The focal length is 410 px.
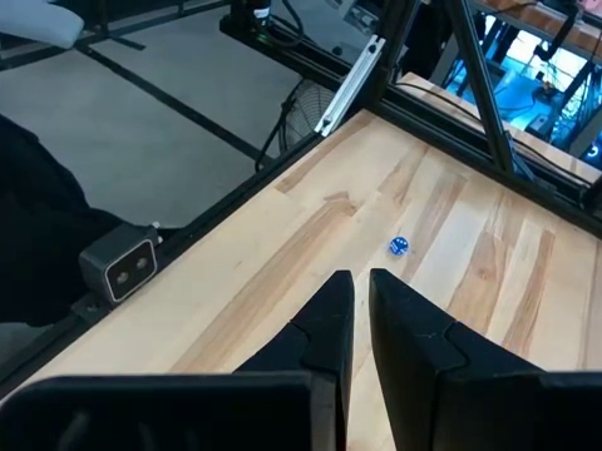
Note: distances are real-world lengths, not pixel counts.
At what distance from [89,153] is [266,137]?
73.0 cm

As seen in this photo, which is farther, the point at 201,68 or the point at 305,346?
the point at 201,68

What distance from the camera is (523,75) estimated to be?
236.7cm

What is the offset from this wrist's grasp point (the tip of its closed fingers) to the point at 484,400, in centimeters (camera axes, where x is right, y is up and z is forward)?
(0.4, -0.4, -6.0)

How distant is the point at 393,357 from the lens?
0.084m

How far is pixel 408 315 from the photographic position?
78 millimetres

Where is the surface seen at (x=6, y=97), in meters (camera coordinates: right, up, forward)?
(-1.205, 0.529, 1.752)

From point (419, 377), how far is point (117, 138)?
1.870m

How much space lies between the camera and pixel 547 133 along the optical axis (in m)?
1.984

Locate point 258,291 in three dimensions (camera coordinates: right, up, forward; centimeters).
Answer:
(-3.6, -5.8, 36.7)

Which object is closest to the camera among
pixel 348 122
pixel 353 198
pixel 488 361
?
pixel 488 361

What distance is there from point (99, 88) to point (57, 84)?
16.9cm

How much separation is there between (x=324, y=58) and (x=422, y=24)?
3.229 ft

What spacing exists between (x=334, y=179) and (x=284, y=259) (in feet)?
0.458

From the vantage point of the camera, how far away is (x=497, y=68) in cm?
240.0

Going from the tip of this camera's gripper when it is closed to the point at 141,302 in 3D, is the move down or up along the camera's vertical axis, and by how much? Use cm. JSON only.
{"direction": "down", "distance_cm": 4.5}

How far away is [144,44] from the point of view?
225.4 cm

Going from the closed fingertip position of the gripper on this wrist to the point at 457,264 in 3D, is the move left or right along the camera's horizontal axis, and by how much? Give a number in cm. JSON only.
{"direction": "right", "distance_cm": 15.2}

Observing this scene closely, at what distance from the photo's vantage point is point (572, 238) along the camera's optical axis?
1.649 ft

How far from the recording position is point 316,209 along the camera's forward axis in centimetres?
44.9

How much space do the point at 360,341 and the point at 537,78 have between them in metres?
2.619

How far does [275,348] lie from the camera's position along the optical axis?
6.6cm

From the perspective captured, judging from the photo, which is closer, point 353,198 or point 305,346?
point 305,346

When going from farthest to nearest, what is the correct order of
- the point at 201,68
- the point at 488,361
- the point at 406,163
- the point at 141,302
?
the point at 201,68 > the point at 406,163 > the point at 141,302 > the point at 488,361

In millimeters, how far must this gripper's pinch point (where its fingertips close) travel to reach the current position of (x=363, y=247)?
322

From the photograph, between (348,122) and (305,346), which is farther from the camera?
(348,122)

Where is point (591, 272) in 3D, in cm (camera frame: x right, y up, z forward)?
(35.3, -5.7, 46.8)
